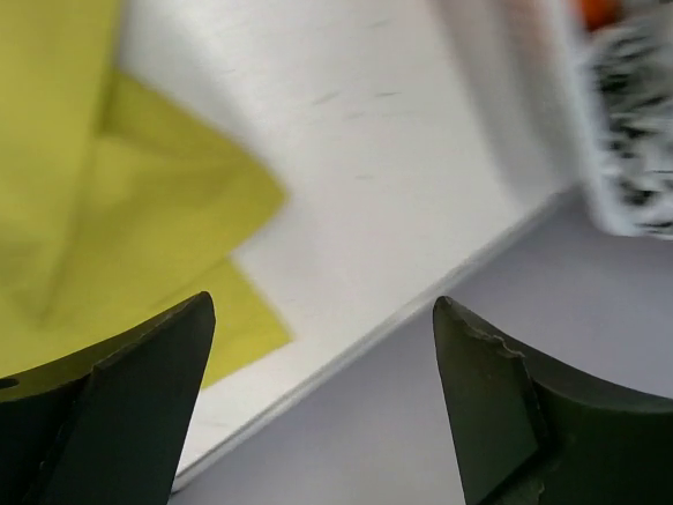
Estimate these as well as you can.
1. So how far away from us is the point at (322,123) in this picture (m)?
0.318
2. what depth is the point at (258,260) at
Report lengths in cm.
34.4
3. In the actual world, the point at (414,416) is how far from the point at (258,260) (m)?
0.187
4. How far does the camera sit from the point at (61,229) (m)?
0.290
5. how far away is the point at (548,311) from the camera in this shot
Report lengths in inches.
14.8
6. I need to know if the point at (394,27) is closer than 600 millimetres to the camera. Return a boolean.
True
